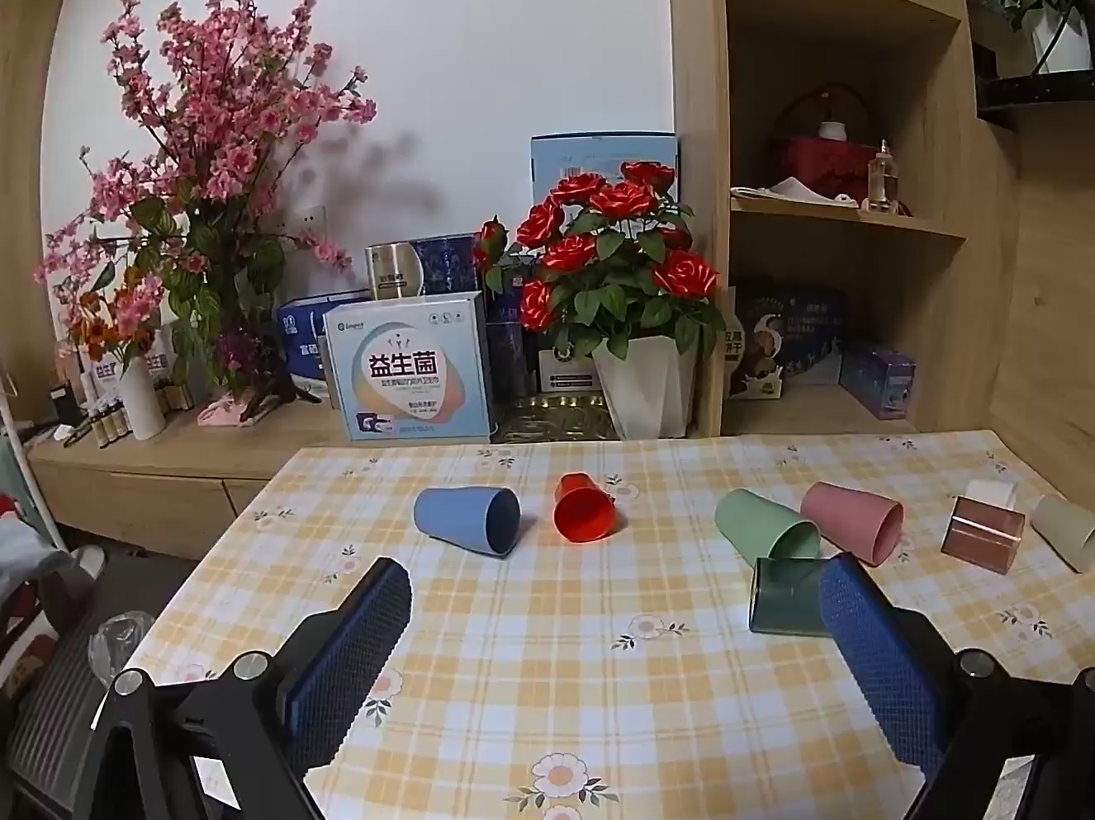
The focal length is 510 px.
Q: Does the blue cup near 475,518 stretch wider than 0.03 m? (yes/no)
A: yes
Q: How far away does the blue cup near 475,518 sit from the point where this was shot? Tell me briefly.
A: About 0.494 m.
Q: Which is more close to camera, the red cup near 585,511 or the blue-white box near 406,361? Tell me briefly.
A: the red cup
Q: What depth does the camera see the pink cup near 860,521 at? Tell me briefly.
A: Around 0.474 m.
